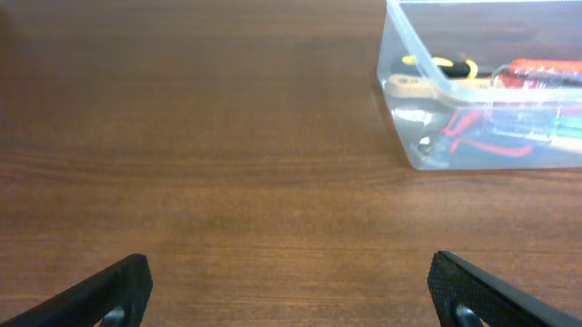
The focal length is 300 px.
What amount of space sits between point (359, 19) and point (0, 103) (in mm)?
495

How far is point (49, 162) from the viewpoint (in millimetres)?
284

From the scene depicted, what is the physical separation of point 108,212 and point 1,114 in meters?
0.212

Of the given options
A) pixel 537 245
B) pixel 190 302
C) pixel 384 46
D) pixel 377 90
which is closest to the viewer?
pixel 190 302

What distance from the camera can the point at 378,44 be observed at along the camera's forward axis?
16.66 inches

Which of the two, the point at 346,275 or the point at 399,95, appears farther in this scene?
the point at 399,95

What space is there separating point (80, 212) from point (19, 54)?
323 mm

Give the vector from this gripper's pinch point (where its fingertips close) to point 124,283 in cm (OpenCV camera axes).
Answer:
(-4.6, -0.1, -1.4)

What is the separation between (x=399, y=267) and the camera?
218mm

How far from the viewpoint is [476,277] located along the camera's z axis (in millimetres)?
73

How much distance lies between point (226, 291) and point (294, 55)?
31.3 centimetres

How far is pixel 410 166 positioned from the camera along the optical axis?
279 millimetres

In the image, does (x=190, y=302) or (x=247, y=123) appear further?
(x=247, y=123)

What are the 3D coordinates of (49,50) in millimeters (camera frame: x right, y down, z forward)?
(-349, -164, 418)

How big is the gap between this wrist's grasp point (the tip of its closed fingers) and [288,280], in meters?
0.128

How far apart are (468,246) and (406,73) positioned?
0.544 ft

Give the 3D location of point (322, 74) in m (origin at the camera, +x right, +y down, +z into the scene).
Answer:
(0.038, -0.115, 0.375)

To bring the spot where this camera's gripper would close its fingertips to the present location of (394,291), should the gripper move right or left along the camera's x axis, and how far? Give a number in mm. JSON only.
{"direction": "right", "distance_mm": 73}

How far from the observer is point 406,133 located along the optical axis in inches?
11.47

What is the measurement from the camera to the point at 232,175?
27.3cm

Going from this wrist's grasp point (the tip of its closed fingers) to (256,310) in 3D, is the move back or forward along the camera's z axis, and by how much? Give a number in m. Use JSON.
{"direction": "forward", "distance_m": 0.105}

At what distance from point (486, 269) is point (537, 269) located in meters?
0.038

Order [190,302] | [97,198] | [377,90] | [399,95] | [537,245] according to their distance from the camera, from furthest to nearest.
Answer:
[377,90]
[399,95]
[97,198]
[537,245]
[190,302]

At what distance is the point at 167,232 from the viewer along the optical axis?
0.777 feet

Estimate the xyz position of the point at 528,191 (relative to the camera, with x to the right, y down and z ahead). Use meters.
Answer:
(0.211, 0.024, 0.261)

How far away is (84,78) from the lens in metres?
0.374

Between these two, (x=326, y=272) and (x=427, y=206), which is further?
(x=427, y=206)
